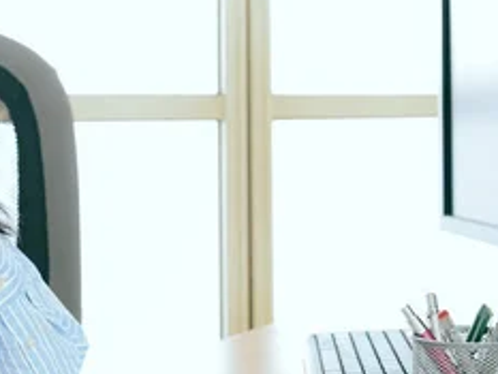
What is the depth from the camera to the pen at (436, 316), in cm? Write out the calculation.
Edge pixels: (435, 293), (439, 341)
True span parallel to the image plane ≈ 4.0 cm
Span in the image = √((439 - 435)² + (341 - 293)²) = 48 px
Focal length ≈ 1240 px
Depth = focal length × true span / span in the image = 1240 × 4.0 / 48 = 103.3 cm
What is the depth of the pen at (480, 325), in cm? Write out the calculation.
Edge pixels: (487, 304), (470, 343)
True span parallel to the image plane ≈ 3.5 cm
Span in the image = √((487 - 470)² + (343 - 304)²) = 43 px
Depth = focal length × true span / span in the image = 1240 × 3.5 / 43 = 100.9 cm
